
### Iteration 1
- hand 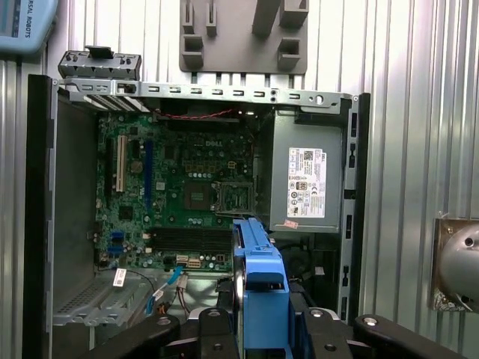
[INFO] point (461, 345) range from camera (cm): 51.0
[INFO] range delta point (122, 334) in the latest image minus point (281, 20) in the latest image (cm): -36.5

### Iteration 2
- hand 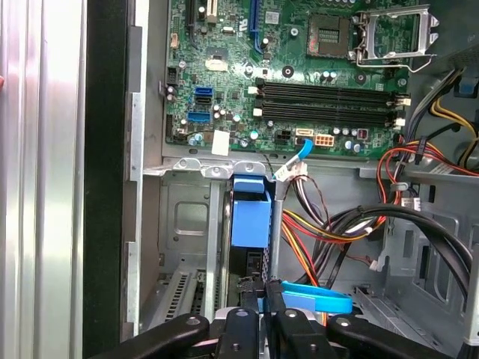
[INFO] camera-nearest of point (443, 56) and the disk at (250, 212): disk at (250, 212)

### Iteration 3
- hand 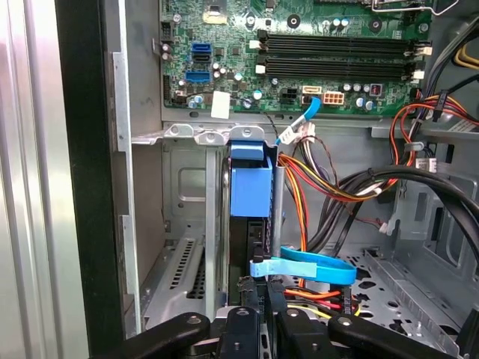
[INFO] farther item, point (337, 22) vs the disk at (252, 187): point (337, 22)
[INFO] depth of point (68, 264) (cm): 34.1
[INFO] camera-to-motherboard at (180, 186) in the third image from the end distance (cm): 46.6
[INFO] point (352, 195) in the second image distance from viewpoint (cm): 32.7
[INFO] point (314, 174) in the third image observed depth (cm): 24.5
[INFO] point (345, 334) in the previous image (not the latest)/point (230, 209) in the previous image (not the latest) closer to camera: point (345, 334) in the previous image (not the latest)
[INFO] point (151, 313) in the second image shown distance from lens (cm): 23.4
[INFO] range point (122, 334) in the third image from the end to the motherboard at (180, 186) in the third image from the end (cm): 37.5
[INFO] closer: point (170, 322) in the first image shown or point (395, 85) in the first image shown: point (170, 322) in the first image shown
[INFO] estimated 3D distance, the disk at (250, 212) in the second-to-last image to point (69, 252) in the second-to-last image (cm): 25.9
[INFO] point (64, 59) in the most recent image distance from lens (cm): 12.8
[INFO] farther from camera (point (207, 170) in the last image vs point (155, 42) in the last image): point (155, 42) in the last image
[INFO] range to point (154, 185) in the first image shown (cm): 46.5
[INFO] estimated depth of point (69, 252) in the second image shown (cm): 32.7
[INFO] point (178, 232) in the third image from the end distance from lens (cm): 46.4
